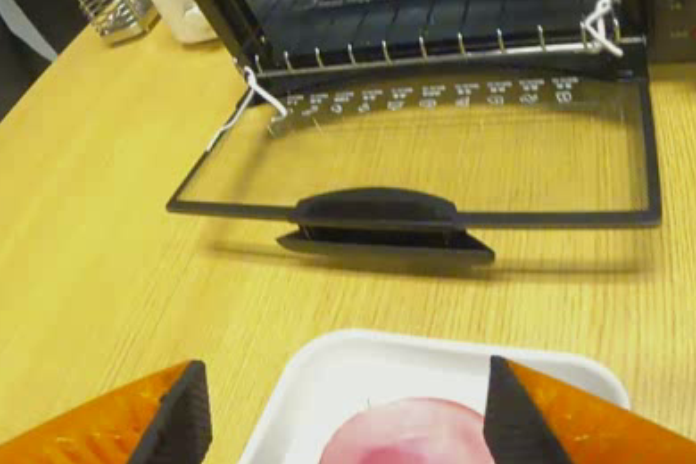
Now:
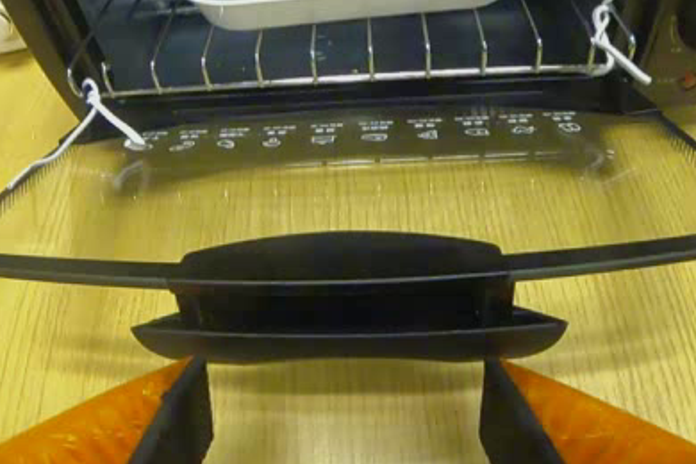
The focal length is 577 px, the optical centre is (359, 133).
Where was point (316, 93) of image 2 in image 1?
[400, 66]
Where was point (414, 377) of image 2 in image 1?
[440, 258]
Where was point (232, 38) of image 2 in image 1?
[363, 24]
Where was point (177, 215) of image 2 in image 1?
[310, 149]
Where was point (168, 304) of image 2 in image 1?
[293, 205]
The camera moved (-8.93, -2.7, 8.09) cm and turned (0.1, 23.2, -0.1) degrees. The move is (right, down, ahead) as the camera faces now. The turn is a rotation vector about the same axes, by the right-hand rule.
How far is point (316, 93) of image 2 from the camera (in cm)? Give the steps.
In image 1: (400, 66)
Lens distortion: too large to triangulate
Depth ~ 23.7 cm
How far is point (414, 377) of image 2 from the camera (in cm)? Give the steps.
In image 1: (440, 258)
Lens distortion: too large to triangulate
Depth ~ 18.1 cm
